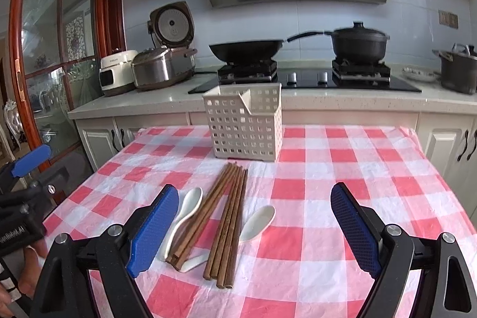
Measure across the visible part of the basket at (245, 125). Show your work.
Actual size: about 16.5 cm
Edges: (241, 84), (243, 158)
Apparent size = sqrt((243 - 241)^2 + (158 - 84)^2) = 74 px
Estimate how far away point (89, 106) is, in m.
0.838
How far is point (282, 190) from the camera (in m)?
0.356
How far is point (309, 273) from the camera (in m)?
0.205
